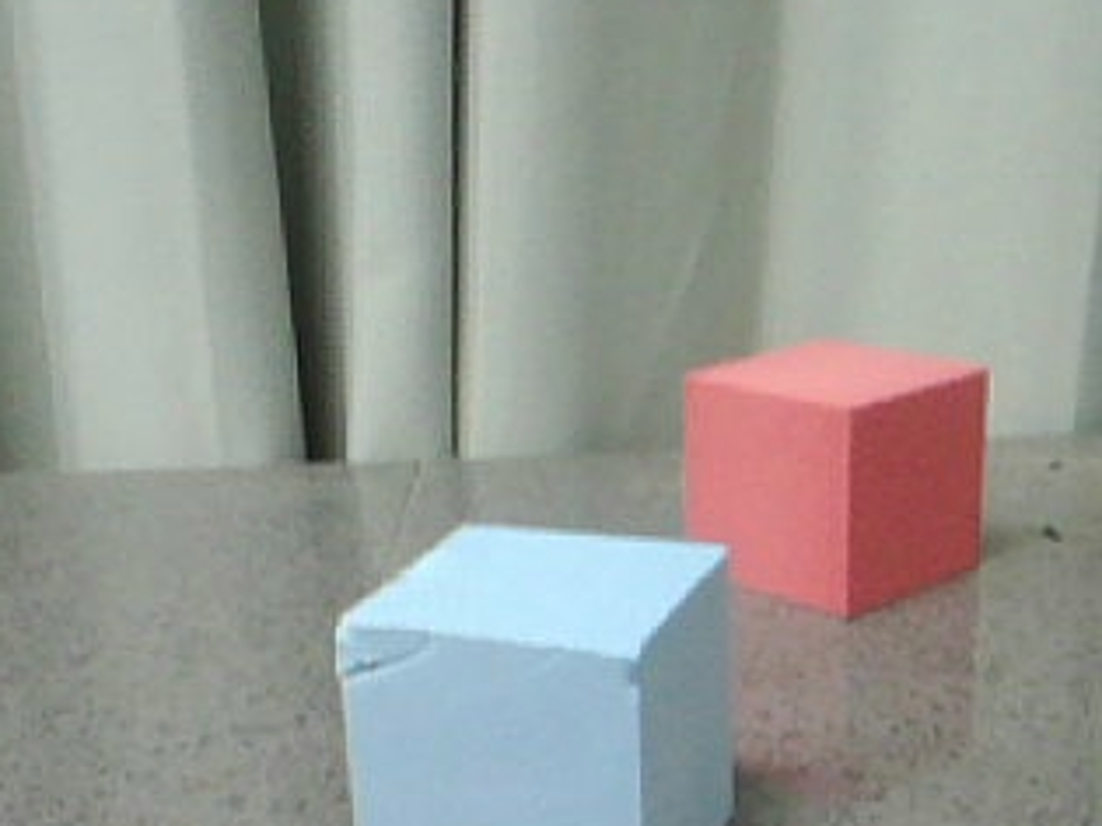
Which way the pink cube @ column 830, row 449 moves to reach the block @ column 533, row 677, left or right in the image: left.
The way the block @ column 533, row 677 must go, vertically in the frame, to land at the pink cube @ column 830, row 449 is up.
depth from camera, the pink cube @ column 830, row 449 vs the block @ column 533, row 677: farther
